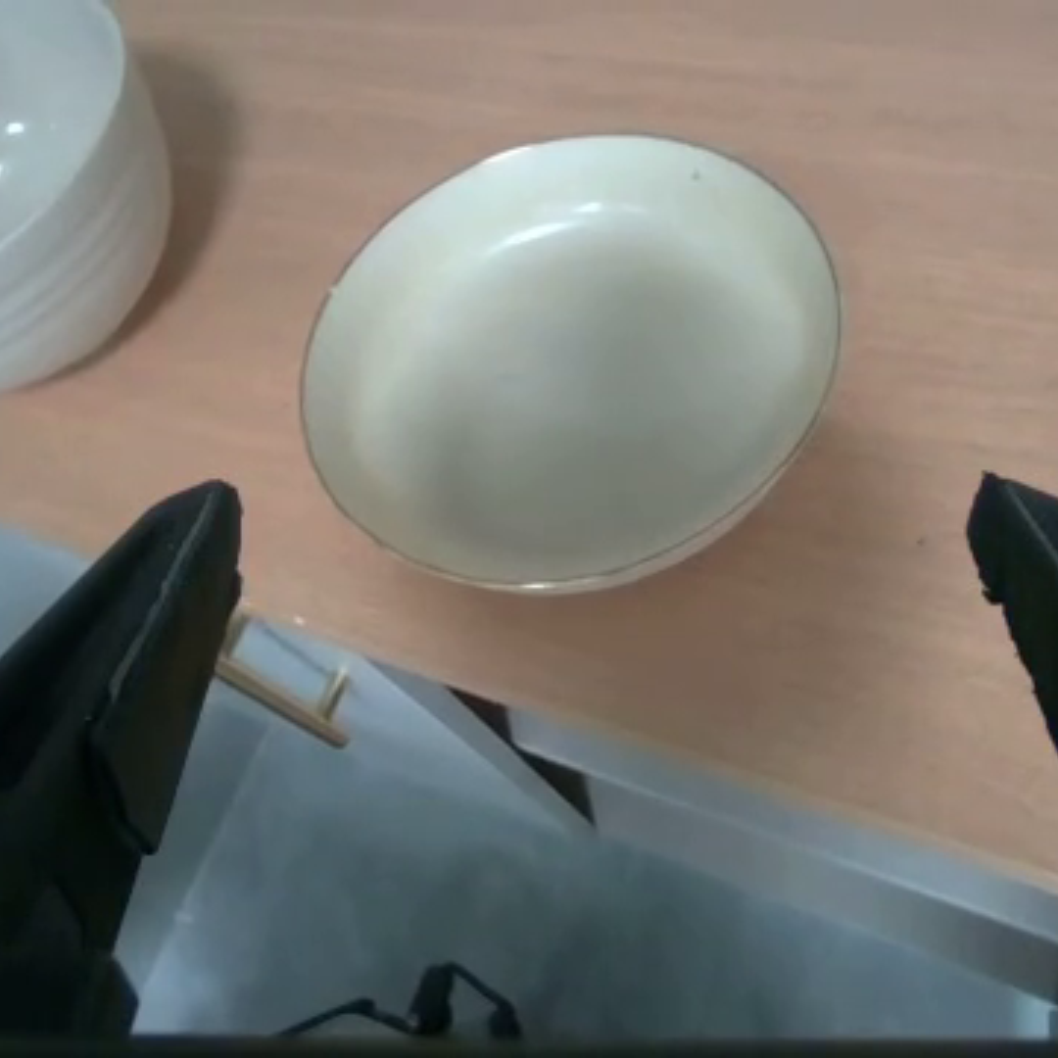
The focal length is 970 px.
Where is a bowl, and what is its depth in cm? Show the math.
Location: (574, 357)
Endpoints: (304, 364), (836, 364)
Size in pixels = 836 - 304 = 532 px
True size: about 14.8 cm
Depth = focal length * true size / size in pixels = 970 * 14.8 / 532 = 27.0 cm
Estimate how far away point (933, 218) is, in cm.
27.2
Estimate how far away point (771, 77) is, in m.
0.32
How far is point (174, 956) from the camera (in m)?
1.02
